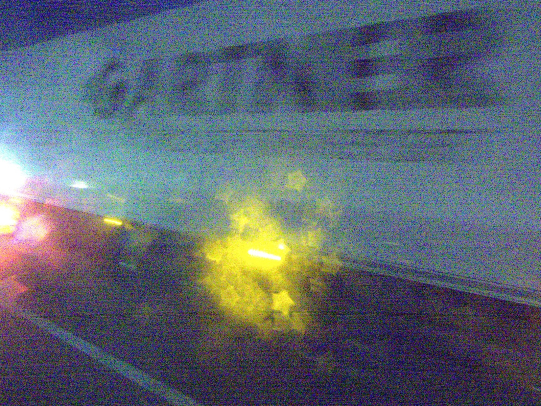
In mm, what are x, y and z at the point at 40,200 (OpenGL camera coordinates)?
(-4151, 32, -6102)

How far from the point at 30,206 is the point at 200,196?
464 cm

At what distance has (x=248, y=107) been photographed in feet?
12.8

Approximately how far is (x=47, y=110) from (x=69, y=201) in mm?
1862

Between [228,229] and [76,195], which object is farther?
[76,195]

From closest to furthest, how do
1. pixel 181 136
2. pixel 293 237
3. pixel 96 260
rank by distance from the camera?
pixel 293 237
pixel 181 136
pixel 96 260

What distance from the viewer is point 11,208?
6.84 meters

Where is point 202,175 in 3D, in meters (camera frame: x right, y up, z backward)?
(-0.85, 0.32, -4.18)

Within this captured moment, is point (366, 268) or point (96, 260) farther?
point (96, 260)

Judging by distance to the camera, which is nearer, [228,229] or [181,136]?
[228,229]

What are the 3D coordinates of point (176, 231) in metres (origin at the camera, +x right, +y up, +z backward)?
(-1.20, -0.35, -4.27)

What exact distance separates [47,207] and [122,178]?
2.05 m

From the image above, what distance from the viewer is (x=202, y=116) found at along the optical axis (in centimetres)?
425

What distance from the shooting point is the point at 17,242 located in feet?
20.8

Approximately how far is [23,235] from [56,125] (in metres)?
2.57

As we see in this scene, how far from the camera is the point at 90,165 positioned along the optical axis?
5426mm

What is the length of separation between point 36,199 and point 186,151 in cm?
371

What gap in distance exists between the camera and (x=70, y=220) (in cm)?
562

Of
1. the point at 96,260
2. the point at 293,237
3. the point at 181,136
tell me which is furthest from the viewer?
the point at 96,260

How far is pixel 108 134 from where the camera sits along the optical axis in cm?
523

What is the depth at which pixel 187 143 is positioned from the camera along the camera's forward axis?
4.35 m

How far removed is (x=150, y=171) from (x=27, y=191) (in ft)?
10.8

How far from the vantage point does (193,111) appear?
435cm
